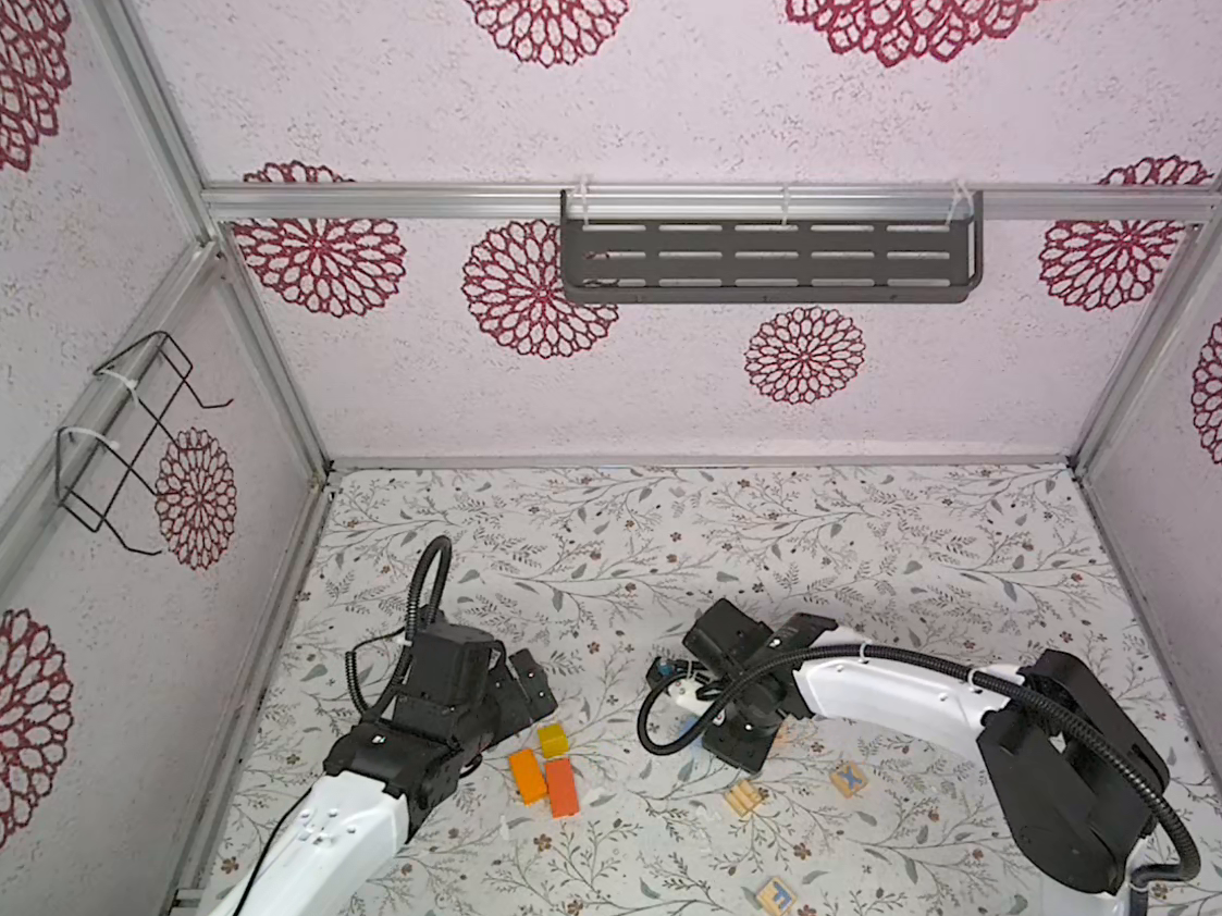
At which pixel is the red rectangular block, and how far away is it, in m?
(558, 774), 0.921 m
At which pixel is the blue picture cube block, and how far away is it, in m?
(776, 896), 0.824 m
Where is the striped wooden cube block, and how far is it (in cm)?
(740, 797), 89.3 cm
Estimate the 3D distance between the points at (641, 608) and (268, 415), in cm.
61.0
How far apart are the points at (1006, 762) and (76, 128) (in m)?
0.973
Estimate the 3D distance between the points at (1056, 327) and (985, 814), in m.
0.661
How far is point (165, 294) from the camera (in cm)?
89.7
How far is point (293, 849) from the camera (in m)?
0.509
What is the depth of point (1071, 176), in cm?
95.0
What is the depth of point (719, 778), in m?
0.922
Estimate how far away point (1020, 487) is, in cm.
121.3
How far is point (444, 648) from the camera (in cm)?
63.7
